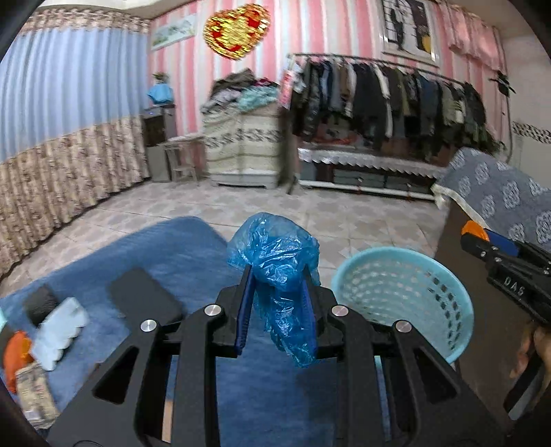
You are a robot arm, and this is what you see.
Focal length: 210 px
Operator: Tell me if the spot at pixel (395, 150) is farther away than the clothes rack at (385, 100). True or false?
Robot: true
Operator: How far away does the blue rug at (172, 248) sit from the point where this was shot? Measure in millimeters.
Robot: 362 millimeters
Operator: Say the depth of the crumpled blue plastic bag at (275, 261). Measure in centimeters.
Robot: 11.3 centimeters
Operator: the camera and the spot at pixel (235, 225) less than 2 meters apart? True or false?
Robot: true
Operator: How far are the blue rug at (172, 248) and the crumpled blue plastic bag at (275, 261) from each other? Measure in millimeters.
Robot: 316 millimeters
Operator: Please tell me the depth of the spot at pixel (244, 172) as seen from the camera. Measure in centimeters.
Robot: 204.2 centimeters
